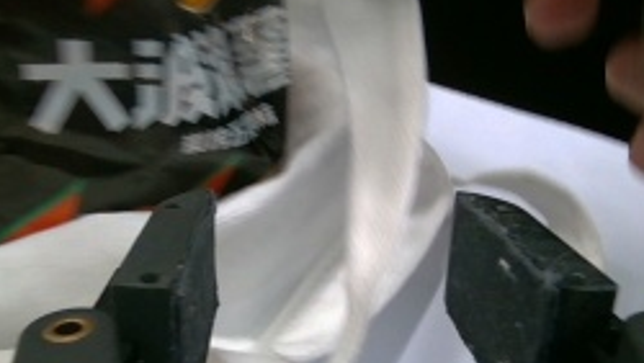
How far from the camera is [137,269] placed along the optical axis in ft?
0.249

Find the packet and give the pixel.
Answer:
(81, 86)

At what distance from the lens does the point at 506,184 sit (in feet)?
0.997

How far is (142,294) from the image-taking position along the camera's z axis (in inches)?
2.80

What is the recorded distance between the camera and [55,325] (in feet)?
0.217

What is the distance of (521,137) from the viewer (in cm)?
34.3

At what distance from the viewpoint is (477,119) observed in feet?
1.148

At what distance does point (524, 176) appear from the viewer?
12.18 inches
